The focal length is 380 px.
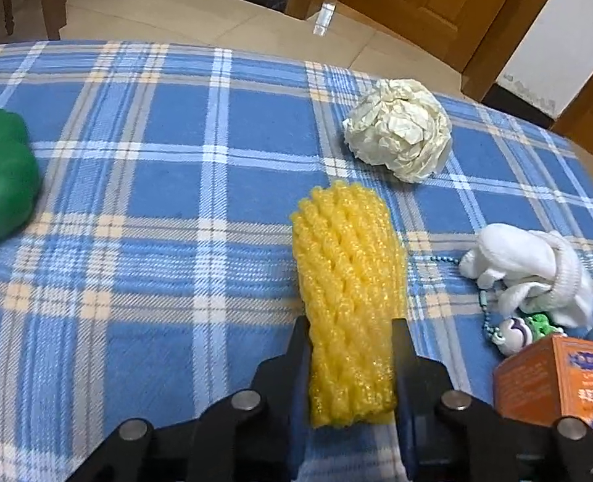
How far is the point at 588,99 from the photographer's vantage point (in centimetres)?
122.8

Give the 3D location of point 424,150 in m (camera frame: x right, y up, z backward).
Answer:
(0.067, 0.048, -0.189)

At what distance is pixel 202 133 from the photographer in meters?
0.200

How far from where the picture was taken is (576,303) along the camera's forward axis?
0.518 feet

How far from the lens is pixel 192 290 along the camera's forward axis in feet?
0.494

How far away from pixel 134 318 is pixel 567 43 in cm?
171.1

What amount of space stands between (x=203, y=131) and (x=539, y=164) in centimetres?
26.6

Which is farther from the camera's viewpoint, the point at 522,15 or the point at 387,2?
the point at 387,2

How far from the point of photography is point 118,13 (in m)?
1.276

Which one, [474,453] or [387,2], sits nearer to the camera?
[474,453]

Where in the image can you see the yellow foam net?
(347,292)

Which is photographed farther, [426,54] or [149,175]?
[426,54]

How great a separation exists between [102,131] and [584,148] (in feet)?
7.275

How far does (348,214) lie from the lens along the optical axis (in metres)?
0.125

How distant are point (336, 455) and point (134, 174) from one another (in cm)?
15.5

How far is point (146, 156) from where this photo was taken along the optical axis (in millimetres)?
183

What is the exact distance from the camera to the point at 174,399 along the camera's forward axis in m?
0.125

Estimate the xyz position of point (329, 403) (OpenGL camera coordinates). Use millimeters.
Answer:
(8, -44, -96)
